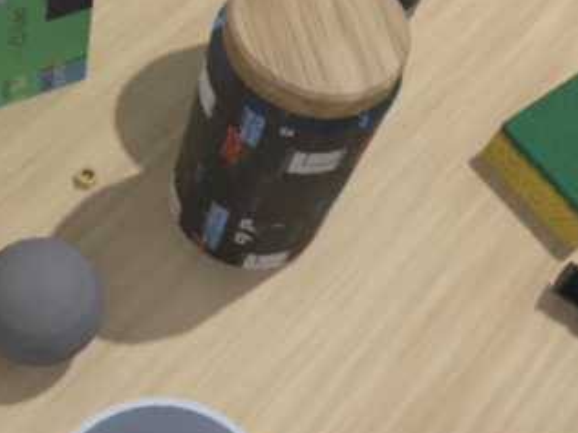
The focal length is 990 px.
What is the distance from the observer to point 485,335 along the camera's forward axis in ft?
1.667

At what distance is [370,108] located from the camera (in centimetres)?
39.2

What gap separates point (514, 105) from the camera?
58.6 cm

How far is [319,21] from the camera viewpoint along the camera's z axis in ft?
1.267

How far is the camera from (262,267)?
48.7cm

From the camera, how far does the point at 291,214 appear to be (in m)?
0.442
